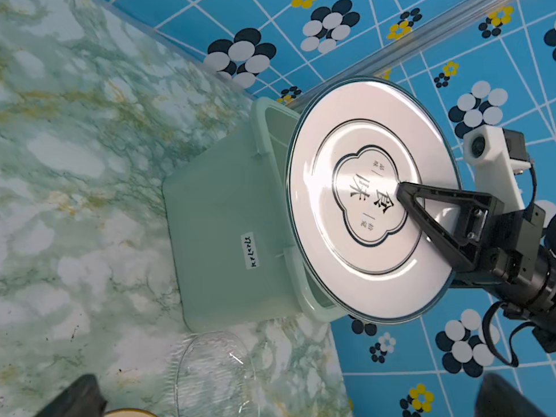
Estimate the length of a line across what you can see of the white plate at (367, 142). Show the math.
Physical size: about 17.4 cm
Opposite edges: (362, 317), (380, 81)
Apparent size = sqrt((380 - 362)^2 + (317 - 81)^2) = 237 px
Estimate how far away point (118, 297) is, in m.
0.421
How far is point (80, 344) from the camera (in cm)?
37.0
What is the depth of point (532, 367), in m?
0.666
